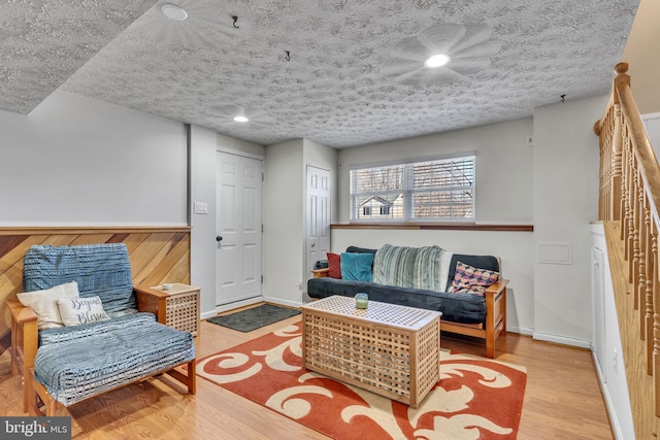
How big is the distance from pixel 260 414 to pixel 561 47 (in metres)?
2.95

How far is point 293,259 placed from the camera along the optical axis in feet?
14.9

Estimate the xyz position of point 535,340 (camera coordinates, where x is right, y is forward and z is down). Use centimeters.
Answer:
(200, 327, 117)

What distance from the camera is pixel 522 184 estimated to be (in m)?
3.66

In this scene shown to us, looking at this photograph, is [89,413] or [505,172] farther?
[505,172]

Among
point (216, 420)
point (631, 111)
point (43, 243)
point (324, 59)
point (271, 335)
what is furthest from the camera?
point (271, 335)

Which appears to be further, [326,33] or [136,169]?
[136,169]

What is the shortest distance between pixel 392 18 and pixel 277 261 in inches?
137

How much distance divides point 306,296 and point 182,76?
2955 millimetres

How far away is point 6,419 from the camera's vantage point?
1.87 m

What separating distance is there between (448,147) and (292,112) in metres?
1.97

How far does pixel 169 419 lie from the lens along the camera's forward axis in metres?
1.96

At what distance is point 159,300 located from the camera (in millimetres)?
2635

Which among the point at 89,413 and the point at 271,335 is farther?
the point at 271,335

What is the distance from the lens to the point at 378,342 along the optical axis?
2.24 m

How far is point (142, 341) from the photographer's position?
2.07m

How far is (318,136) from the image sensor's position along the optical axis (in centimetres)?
438

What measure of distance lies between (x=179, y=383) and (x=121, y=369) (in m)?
0.66

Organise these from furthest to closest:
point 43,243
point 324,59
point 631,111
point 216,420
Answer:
point 43,243
point 324,59
point 216,420
point 631,111

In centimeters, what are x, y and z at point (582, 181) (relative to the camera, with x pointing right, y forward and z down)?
(230, 308, -35)

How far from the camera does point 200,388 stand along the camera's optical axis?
2320mm

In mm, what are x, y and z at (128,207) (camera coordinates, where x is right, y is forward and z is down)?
(-1986, 3324, -122)

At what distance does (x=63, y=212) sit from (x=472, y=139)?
13.8ft
